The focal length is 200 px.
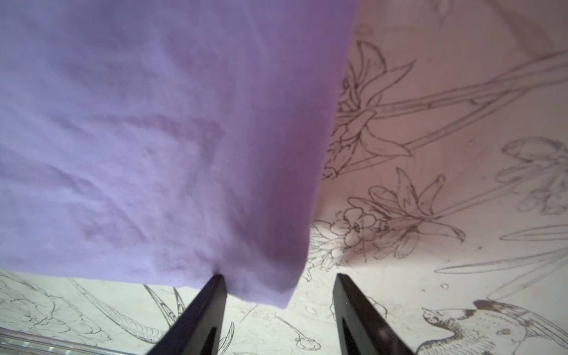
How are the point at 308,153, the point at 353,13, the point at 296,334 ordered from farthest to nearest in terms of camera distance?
1. the point at 296,334
2. the point at 308,153
3. the point at 353,13

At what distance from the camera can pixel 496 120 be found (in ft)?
0.20

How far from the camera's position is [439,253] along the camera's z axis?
92mm

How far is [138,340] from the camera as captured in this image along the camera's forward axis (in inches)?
7.50

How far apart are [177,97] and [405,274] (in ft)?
0.41

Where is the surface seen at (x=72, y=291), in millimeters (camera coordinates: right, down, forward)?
(-158, 84, 152)

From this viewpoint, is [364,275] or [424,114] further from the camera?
[364,275]

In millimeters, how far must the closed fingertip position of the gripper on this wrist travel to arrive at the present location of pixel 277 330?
80

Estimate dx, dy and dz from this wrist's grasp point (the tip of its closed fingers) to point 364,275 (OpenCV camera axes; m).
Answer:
(0.045, 0.000, 0.011)

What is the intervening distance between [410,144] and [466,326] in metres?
0.13

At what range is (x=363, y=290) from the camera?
0.11m

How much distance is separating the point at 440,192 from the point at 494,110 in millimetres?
29

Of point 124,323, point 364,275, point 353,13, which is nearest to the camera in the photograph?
point 353,13

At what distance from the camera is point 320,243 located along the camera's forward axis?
0.318 ft

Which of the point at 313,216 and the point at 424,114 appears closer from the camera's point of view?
the point at 424,114

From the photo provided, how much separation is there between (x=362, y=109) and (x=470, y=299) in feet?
0.39

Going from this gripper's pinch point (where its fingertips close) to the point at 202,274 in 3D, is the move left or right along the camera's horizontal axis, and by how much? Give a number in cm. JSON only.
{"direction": "left", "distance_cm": 4.3}

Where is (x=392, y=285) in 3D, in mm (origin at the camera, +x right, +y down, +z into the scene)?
(61, 56, 108)

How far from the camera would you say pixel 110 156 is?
0.06 m

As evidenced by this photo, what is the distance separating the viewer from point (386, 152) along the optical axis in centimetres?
7.0

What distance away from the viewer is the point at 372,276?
10.6 cm

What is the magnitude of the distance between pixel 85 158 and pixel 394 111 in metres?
0.10

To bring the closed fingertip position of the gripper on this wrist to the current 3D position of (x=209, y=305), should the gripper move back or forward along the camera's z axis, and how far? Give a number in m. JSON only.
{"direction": "back", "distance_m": 0.019}

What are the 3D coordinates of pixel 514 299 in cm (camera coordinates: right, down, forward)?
(12.2, 6.1, 10.3)

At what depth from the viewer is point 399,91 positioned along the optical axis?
6.0 cm

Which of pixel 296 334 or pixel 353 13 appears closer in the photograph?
pixel 353 13

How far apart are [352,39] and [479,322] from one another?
0.16 m
